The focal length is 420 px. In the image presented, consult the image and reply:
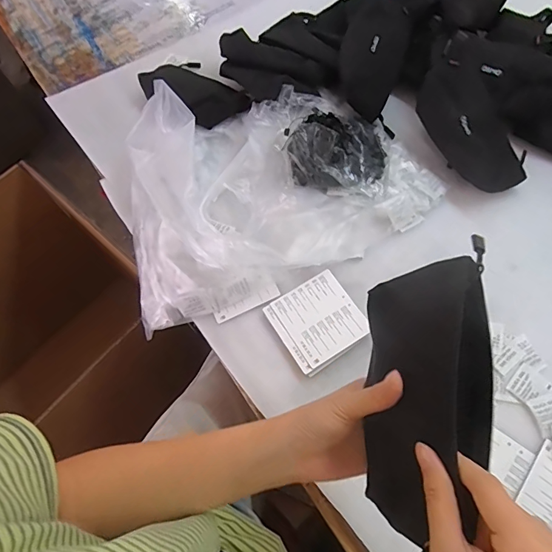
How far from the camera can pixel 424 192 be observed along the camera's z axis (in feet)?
1.873

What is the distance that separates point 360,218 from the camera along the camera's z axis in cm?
55.4

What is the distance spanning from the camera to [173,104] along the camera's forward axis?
60.0cm

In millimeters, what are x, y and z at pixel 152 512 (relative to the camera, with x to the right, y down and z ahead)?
(-94, 181, 321)

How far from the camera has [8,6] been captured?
2.927ft

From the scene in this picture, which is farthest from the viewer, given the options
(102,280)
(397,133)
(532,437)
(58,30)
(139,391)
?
(102,280)

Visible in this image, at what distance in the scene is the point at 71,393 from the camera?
68.8 cm

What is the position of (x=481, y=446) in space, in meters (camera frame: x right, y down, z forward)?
(0.130, 0.108, 0.266)

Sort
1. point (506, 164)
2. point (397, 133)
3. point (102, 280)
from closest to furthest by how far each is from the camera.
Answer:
point (506, 164) < point (397, 133) < point (102, 280)

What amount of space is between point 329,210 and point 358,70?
0.237 metres

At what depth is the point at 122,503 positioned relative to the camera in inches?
12.57

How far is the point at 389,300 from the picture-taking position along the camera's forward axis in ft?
1.041

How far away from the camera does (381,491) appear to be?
29.8 centimetres

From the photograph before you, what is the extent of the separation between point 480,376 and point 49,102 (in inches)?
31.86

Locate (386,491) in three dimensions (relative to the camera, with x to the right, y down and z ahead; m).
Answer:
(0.078, 0.152, 0.297)

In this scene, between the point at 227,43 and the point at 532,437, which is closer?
the point at 532,437

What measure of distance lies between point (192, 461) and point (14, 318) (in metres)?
1.010

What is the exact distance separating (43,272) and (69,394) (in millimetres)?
535

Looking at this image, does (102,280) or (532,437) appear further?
(102,280)

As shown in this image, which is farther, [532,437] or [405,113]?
[405,113]

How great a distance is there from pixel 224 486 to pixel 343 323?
9.77 inches

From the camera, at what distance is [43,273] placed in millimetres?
1102

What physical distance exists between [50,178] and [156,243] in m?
1.166
